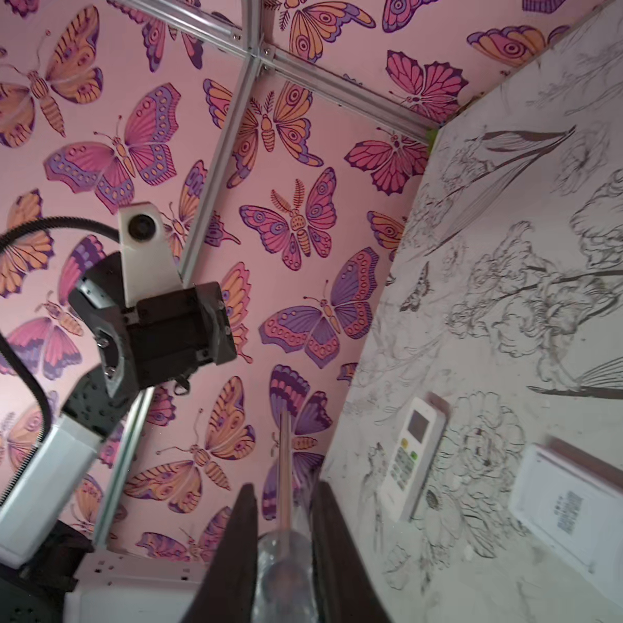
the white remote control @ (418,439) maximum length ... 13.3 centimetres
the white remote control @ (418,439) z-depth ... 40.9 centimetres
